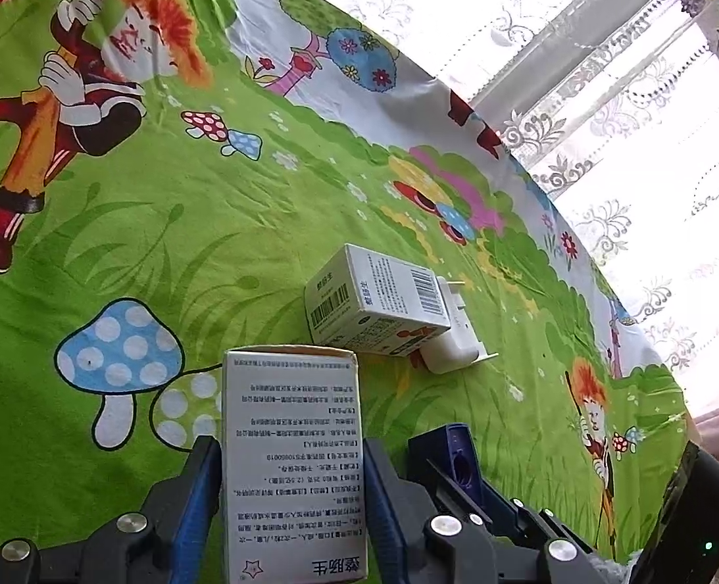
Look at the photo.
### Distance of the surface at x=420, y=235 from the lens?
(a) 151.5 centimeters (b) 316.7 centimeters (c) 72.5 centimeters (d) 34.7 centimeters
(d)

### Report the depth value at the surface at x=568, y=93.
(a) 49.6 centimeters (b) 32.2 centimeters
(a)

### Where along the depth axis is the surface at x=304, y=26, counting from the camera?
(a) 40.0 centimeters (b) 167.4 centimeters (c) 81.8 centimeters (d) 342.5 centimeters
(a)

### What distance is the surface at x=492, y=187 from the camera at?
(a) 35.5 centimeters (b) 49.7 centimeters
(b)

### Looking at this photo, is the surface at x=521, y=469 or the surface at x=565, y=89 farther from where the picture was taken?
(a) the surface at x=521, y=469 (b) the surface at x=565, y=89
(b)

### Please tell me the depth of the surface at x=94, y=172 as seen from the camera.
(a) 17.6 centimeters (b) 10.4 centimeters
(a)

